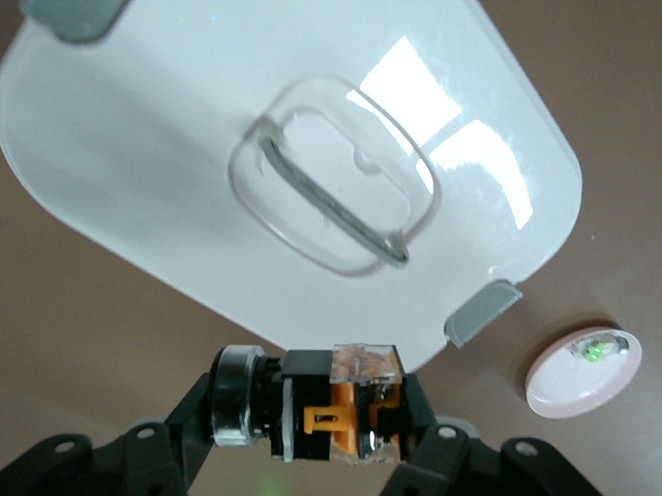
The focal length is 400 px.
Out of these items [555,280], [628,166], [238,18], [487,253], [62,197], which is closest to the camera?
[238,18]

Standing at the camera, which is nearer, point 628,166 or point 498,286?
point 498,286

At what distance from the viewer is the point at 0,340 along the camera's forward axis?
0.418 m

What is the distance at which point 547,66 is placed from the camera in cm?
37.8

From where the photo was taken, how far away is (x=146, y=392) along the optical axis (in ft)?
1.604

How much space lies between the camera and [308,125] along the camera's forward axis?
0.222 metres

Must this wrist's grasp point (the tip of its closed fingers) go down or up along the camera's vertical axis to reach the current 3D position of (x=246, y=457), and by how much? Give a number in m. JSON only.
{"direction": "down", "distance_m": 0.238}

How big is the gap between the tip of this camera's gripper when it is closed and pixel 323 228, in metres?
0.119

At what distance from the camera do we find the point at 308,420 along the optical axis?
12.8cm

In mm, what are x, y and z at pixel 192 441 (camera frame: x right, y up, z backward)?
(-44, -59, -125)

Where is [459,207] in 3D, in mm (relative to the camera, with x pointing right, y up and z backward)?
(82, 30, -261)

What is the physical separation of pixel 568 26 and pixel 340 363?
0.394 metres

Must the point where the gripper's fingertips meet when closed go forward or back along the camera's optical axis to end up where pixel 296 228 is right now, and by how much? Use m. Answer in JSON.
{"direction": "forward", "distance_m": 0.088}

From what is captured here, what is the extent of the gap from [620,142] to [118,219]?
492mm

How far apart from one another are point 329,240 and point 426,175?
7.3 centimetres

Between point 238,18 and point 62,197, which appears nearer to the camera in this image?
point 238,18

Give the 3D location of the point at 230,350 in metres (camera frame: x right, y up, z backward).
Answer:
(-0.038, -0.036, -0.147)

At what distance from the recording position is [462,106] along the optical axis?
9.00 inches

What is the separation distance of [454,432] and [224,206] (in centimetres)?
17.8

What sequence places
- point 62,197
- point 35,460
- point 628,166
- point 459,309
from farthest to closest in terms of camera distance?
1. point 628,166
2. point 459,309
3. point 62,197
4. point 35,460

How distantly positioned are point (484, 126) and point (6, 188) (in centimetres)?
39.2

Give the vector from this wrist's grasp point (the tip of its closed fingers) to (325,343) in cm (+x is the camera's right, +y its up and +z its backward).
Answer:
(0.4, -0.5, -13.2)

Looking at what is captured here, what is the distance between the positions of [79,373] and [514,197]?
488 mm

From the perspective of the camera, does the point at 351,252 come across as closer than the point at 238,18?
No

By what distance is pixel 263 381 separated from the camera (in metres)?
0.137

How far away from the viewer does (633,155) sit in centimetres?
44.5

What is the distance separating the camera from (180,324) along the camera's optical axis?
0.448m
